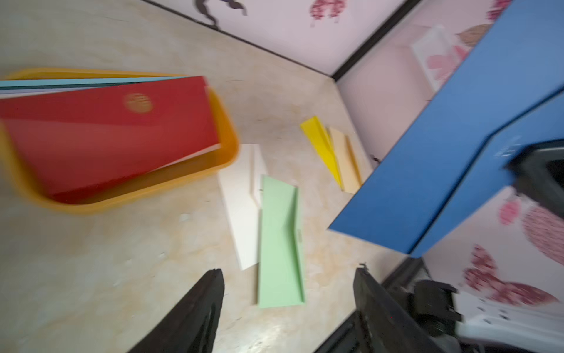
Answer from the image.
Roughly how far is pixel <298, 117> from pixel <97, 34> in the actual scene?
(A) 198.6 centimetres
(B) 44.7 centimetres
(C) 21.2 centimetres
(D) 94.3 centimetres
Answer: (B) 44.7 centimetres
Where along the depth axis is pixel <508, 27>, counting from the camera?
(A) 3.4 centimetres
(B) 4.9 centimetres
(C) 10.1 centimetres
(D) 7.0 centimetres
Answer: (C) 10.1 centimetres
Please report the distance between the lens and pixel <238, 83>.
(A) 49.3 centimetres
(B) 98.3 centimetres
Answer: (A) 49.3 centimetres
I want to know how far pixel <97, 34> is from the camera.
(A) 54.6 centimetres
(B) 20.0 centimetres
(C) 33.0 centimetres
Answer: (C) 33.0 centimetres
